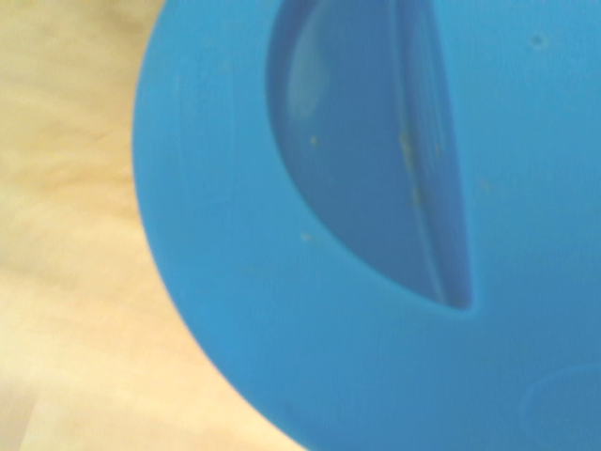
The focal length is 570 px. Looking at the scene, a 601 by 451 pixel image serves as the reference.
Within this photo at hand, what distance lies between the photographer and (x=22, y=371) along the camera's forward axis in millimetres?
354

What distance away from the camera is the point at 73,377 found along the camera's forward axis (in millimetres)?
355

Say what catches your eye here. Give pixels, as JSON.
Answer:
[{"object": "blue lid", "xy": [376, 236]}]

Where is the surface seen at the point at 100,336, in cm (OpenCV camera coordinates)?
(-12.6, 7.3, 35.8)

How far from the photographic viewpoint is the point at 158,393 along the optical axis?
356 millimetres

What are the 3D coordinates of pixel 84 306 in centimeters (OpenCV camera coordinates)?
(-13.6, 5.4, 36.0)

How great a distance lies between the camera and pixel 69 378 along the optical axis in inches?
13.97

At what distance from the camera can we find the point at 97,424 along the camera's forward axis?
35.2 centimetres

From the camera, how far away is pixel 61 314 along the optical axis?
0.359 m

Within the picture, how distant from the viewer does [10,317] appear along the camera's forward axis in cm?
35.8

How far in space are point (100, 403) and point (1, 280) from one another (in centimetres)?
10.0

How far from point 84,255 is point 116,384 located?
0.273 ft

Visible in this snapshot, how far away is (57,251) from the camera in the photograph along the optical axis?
362mm
